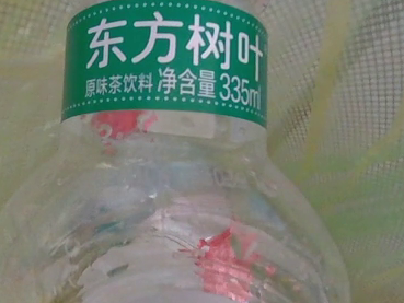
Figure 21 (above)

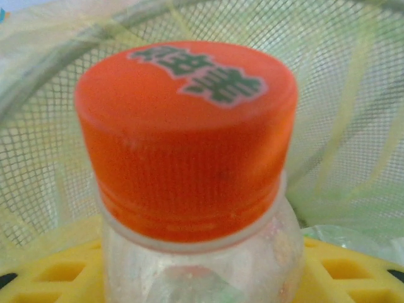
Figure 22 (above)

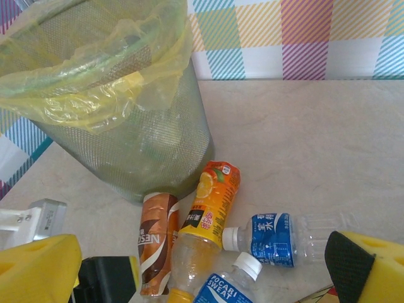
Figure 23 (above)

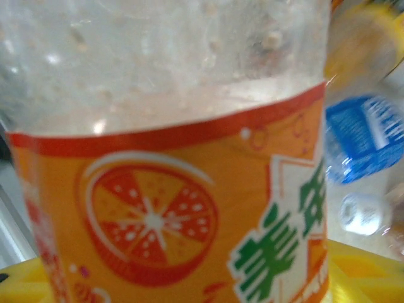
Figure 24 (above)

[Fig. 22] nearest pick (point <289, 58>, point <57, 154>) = point <57, 154>
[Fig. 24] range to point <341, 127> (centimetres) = 18
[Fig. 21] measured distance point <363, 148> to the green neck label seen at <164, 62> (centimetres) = 18
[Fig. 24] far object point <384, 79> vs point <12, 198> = point <12, 198>
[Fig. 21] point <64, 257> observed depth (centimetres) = 6
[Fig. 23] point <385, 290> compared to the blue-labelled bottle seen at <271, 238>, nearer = point <385, 290>
